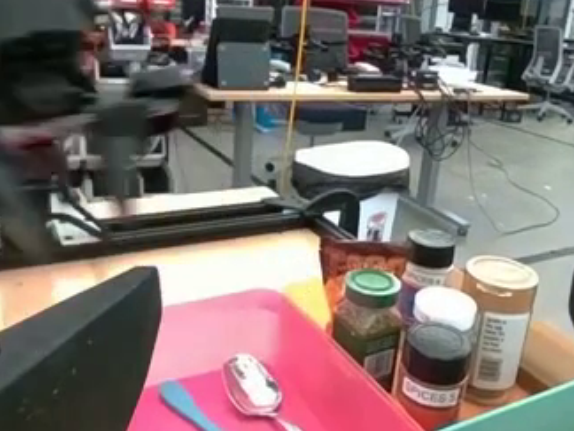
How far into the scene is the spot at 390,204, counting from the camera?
Roughly 220.0 cm.
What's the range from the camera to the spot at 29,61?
Roughly 32.6 cm.
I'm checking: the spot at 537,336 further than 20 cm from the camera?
Yes.
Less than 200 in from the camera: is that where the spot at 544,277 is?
Yes.
